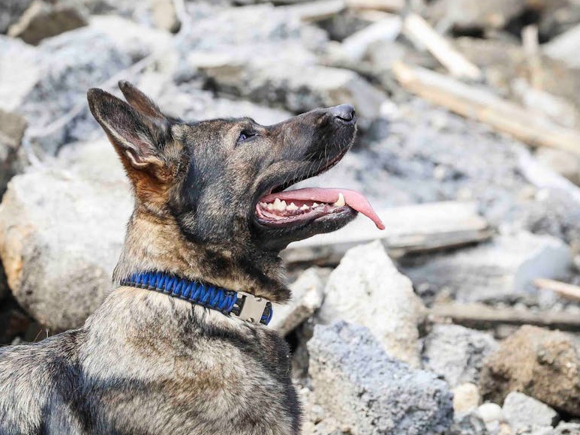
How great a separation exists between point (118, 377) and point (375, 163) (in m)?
6.76

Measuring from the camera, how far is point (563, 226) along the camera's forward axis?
10829mm

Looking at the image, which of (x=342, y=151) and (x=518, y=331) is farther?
(x=518, y=331)

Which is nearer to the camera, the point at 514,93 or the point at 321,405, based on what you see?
the point at 321,405

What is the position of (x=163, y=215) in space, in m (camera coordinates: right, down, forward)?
(-0.59, -0.01, 5.01)

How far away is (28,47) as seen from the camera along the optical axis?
11.4m

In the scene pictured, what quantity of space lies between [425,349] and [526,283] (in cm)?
219

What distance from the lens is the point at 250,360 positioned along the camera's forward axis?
492 centimetres

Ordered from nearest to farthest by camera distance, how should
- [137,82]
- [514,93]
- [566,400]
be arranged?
1. [566,400]
2. [137,82]
3. [514,93]

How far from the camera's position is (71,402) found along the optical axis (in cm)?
476

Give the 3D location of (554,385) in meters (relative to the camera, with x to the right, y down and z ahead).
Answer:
(1.71, 1.08, 6.98)

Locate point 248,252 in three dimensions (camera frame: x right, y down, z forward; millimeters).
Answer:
(-197, 166, 5095)

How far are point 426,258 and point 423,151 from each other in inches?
101

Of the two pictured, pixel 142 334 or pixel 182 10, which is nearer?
pixel 142 334

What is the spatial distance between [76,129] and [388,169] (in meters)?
3.23

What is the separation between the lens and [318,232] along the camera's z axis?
505cm

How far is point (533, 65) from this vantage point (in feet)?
49.2

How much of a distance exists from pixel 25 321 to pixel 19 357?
2.87m

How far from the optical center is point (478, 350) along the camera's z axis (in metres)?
7.92

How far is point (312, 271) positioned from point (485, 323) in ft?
5.67

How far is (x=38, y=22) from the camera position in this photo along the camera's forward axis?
11.6 meters

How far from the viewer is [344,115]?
531 centimetres

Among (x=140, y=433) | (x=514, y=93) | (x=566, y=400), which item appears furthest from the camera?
(x=514, y=93)
